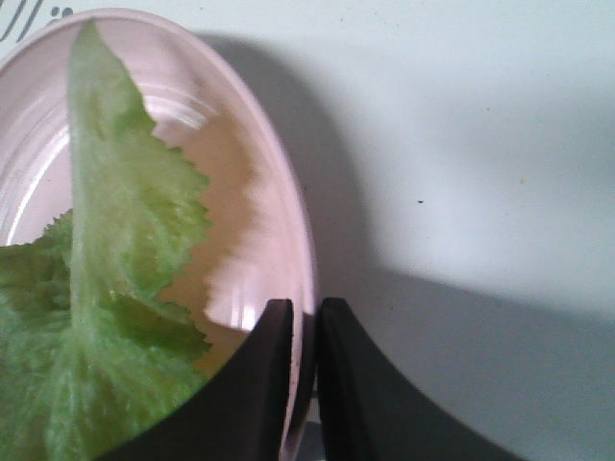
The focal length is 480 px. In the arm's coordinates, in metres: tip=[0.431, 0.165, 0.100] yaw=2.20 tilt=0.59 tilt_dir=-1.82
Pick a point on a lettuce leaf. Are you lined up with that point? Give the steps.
Lettuce leaf: at (99, 355)
Spot straight below the gripper: (307, 334)
Gap right in the image ≈ -0.067 m
Gap up in the image ≈ -0.012 m
Image right, in the arm's axes = (cos(yaw), sin(yaw)) = (cos(2.20), sin(2.20)) = (-0.589, 0.808)
Image up, in the arm's axes = (-sin(yaw), cos(yaw)) = (-0.808, -0.589)
Move = gap right · image right + gap up · image up = -0.067 · (-0.589, 0.808) + (-0.012) · (-0.808, -0.589) = (0.049, -0.047) m
Target = tip + move = (0.431, 0.165) + (0.049, -0.047) = (0.480, 0.118) m
Distance to move = √(0.049² + (-0.047)²) = 0.068 m
Lined up (within 0.02 m)? 0.068 ≥ 0.02, so no
